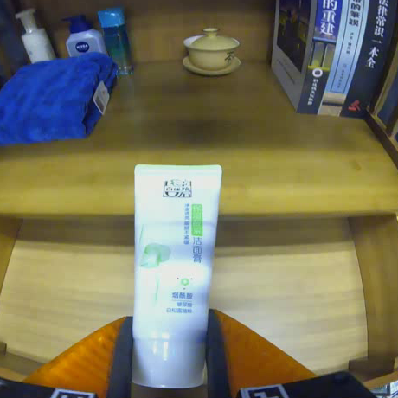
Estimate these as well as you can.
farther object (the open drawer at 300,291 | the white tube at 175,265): The open drawer.
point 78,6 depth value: 0.363 m.
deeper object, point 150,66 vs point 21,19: Point 150,66.
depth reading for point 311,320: 0.320 m.
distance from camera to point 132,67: 0.466 m.
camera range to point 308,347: 0.299 m.
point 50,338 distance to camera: 0.300 m.
